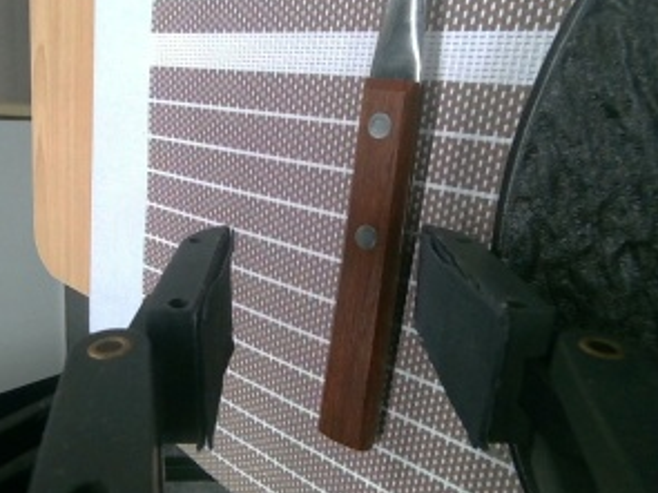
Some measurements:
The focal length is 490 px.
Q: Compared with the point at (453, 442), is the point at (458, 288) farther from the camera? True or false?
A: false
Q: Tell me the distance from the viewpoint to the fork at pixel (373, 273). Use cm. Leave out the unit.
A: 12.3
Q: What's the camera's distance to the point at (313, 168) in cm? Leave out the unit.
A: 14.1
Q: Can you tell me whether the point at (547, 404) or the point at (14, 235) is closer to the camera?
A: point at (547, 404)
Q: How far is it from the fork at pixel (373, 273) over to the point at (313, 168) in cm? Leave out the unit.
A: 3.8
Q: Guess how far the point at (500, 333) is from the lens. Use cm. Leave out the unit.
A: 7.1
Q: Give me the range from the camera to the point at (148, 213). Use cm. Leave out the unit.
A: 18.3
